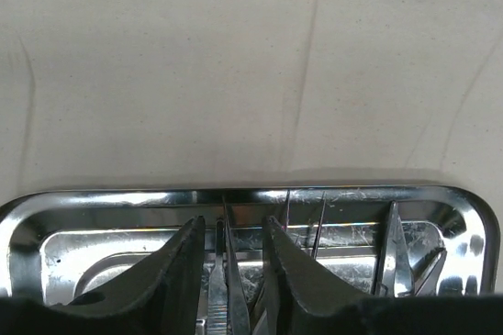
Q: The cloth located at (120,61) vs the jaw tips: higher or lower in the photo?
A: In the photo, the cloth located at (120,61) appears higher than the jaw tips.
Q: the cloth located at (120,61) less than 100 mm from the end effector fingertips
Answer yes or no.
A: Yes
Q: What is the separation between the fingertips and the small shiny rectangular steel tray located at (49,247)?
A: About 90 mm from the small shiny rectangular steel tray located at (49,247).
